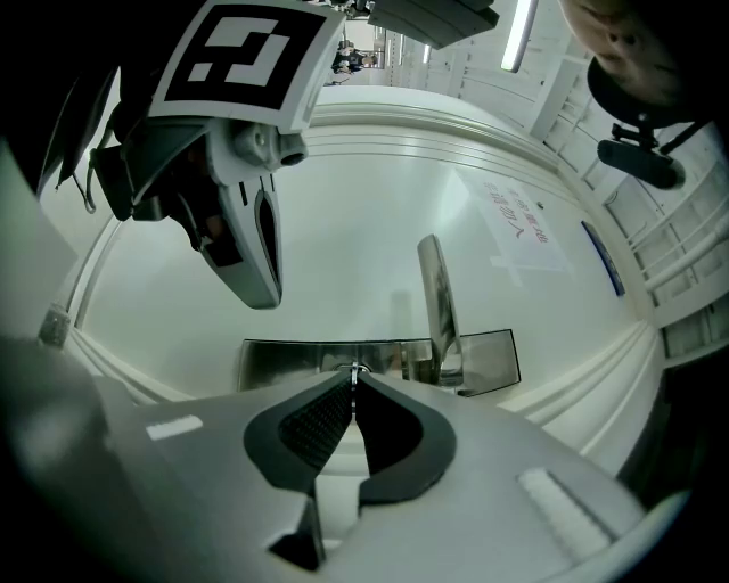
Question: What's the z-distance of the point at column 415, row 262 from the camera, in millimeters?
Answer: roughly 225 mm

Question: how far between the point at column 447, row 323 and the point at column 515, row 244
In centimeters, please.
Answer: roughly 27.3 cm

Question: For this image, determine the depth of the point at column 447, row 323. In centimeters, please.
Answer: roughly 12.1 cm

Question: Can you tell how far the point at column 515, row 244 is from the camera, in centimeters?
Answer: roughly 25.0 cm

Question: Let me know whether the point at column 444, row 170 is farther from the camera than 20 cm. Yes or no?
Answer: yes

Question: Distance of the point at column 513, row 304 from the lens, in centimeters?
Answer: roughly 20.0 cm

